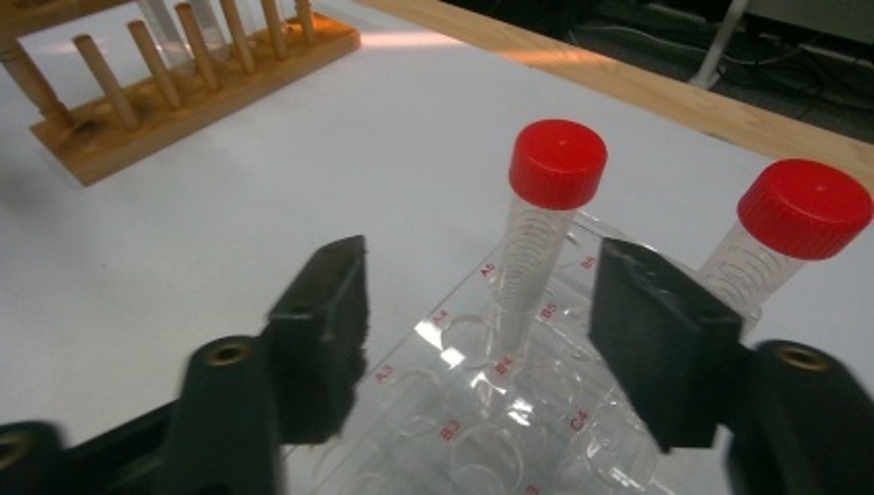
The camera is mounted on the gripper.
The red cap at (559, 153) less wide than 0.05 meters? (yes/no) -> yes
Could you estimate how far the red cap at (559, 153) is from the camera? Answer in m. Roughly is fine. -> about 0.10 meters
